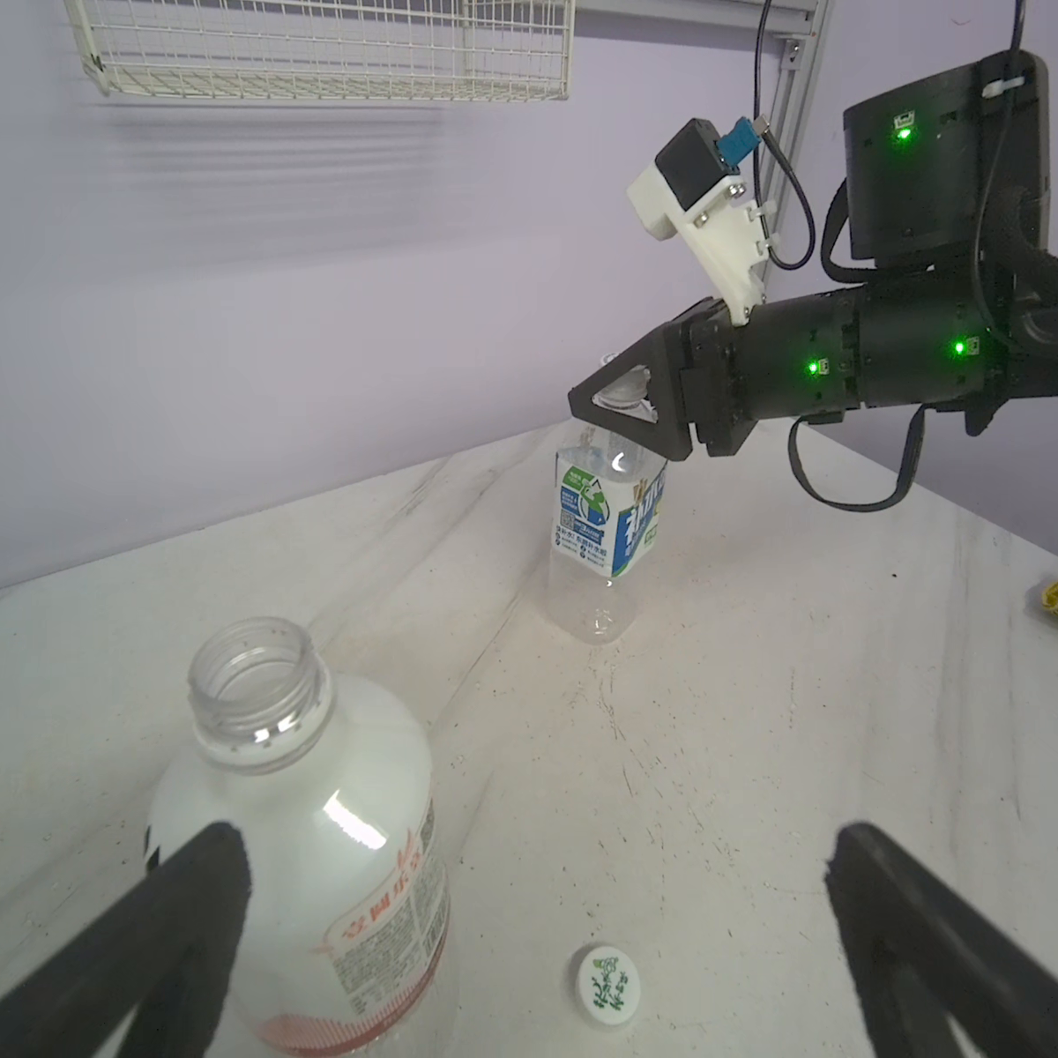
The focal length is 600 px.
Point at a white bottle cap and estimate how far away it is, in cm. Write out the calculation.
Position in the image: (609, 982)
Edge pixels: (576, 986), (640, 986)
Size in the image = 640 - 576 = 64 px
Physical size ≈ 3.0 cm
Distance = focal length · physical size / size in the image = 600 · 3.0 / 64 = 28.1 cm
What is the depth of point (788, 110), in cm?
70.8
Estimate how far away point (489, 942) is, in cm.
29.5
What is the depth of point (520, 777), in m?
0.364
